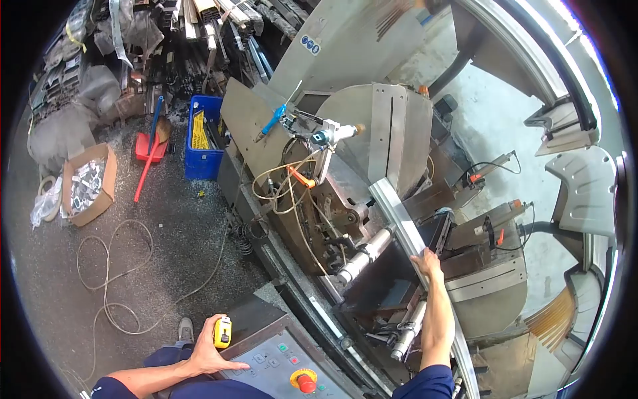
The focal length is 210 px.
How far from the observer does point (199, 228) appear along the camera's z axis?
1311 mm

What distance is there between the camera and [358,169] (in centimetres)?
79.0

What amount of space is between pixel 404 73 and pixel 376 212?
84.34 inches

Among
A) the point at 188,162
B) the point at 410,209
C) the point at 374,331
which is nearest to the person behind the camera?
the point at 374,331

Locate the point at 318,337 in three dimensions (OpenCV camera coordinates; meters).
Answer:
(0.004, 1.003, 1.292)

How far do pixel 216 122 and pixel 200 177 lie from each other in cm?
58.5

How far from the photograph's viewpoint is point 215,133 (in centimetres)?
162.3

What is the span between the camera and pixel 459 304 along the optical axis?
650mm

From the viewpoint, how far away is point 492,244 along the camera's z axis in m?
0.521

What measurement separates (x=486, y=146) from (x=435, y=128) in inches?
35.31

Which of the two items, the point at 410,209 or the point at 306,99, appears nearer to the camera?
the point at 410,209

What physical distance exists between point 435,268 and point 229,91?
113.6cm

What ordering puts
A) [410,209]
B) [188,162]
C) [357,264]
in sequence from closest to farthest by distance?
[357,264] < [410,209] < [188,162]

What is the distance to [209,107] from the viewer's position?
1548 millimetres

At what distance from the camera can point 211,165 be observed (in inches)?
53.88

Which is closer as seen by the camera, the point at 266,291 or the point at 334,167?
the point at 334,167

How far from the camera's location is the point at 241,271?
136.2cm

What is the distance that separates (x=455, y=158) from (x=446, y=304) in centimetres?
147.0

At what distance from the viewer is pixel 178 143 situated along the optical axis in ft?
4.785

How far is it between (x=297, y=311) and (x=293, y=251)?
789 millimetres

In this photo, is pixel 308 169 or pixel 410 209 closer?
pixel 308 169

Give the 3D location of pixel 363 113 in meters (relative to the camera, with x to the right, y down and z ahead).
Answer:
(0.169, -0.331, 0.690)

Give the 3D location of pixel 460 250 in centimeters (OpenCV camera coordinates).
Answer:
(57.3, 18.9, 65.8)
